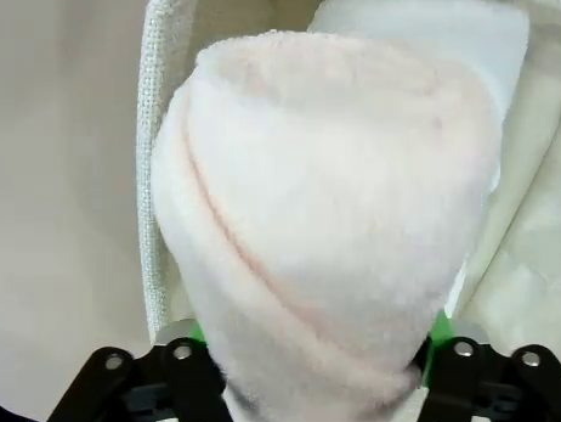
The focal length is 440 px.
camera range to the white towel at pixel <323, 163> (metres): 0.09
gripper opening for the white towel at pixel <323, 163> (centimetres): 7
